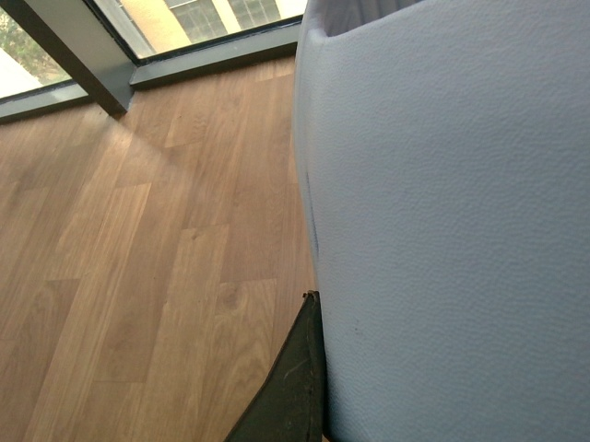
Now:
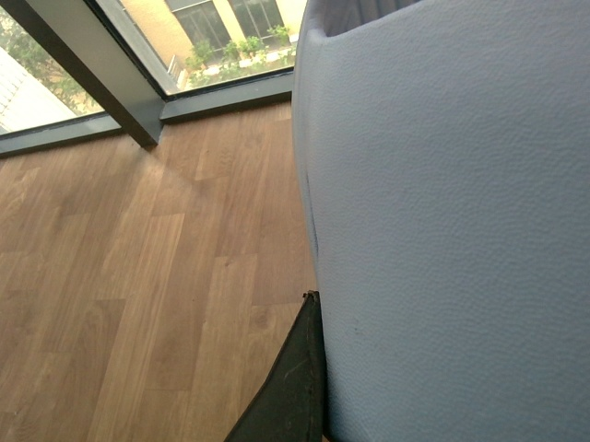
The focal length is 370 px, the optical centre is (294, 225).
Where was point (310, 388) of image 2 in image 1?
on the gripper
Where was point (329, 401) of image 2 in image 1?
on the gripper
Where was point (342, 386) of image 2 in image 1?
on the gripper
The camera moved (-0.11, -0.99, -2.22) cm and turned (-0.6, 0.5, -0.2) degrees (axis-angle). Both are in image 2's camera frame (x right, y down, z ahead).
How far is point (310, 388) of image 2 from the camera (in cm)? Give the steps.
In image 1: it moves with the camera, so can't triangulate
Depth by eye ≈ 6.5 cm
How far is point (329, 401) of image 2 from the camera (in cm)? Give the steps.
In image 1: it moves with the camera, so can't triangulate
Depth by eye ≈ 7.3 cm
